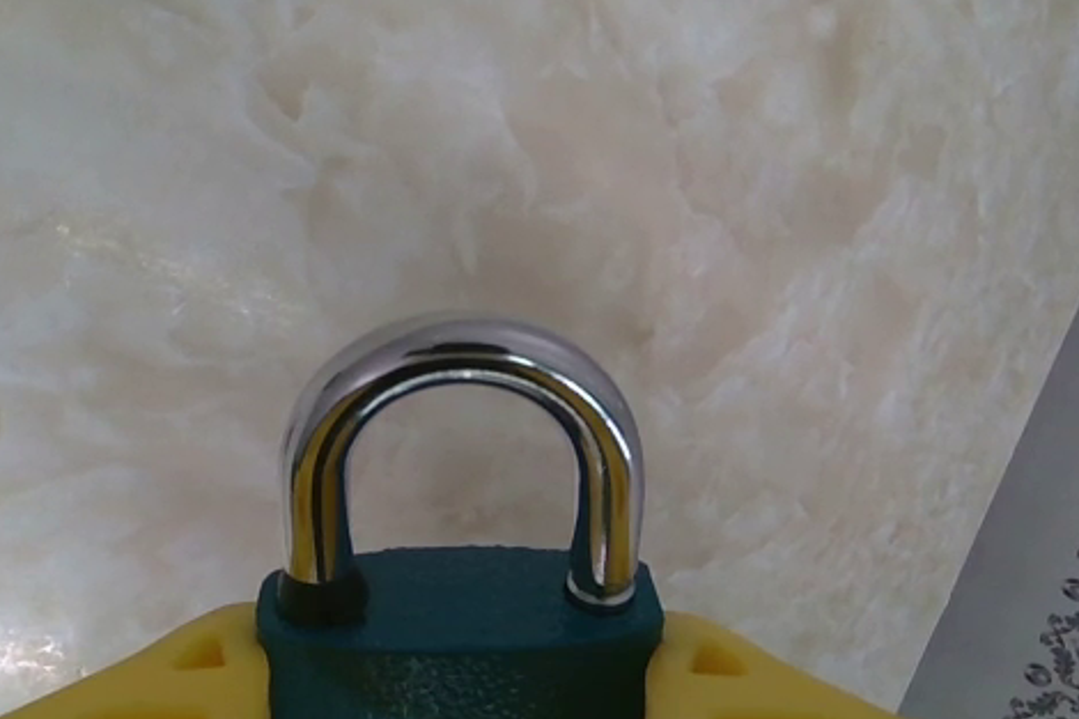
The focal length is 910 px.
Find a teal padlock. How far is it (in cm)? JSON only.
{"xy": [455, 690], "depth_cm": 7.8}
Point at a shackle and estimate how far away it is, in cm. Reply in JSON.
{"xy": [425, 352], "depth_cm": 7.2}
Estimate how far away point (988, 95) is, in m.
0.407
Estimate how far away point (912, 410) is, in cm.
45.2
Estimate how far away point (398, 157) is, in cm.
23.1
